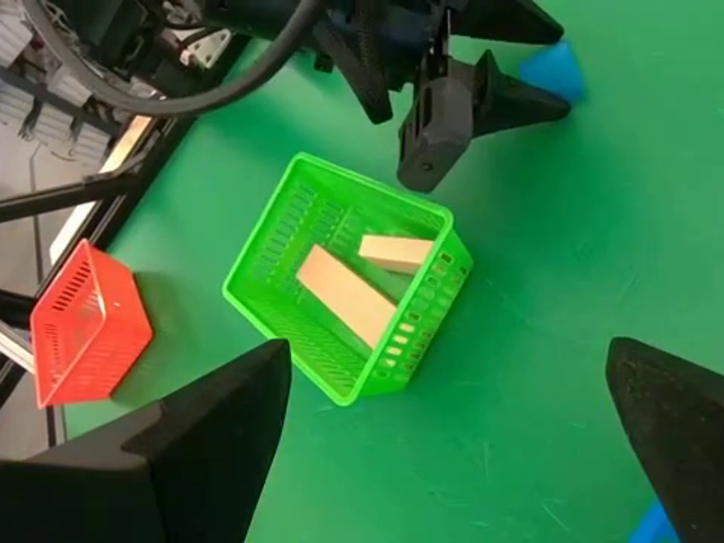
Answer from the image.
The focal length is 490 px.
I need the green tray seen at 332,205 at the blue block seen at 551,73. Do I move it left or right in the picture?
right
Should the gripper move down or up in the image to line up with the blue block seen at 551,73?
up
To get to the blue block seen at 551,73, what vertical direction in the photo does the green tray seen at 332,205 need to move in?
up
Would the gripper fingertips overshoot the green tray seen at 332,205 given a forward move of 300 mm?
yep
